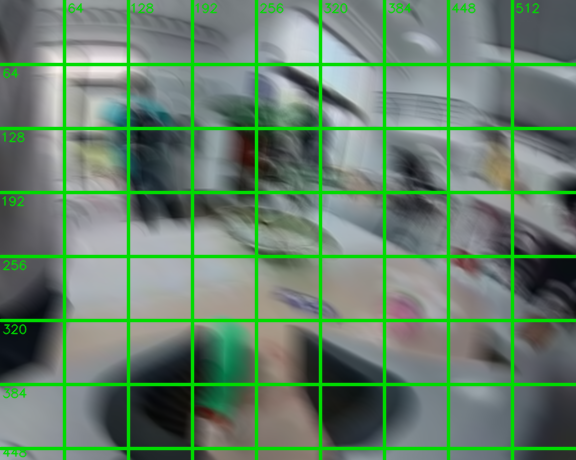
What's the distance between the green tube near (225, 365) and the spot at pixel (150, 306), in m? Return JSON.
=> {"value_m": 0.137}
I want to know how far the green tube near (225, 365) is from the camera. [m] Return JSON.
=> {"value_m": 0.136}
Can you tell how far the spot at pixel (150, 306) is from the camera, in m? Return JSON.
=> {"value_m": 0.197}
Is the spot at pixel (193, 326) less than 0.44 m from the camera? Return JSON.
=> {"value": true}
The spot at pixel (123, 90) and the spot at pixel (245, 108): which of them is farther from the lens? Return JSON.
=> {"value": "spot at pixel (123, 90)"}
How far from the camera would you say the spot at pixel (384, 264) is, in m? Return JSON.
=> {"value_m": 0.458}
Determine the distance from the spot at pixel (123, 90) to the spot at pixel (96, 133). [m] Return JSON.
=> {"value_m": 0.785}
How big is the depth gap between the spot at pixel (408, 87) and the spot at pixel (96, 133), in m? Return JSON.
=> {"value_m": 3.393}
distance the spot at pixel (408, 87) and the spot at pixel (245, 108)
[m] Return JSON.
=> {"value_m": 8.014}
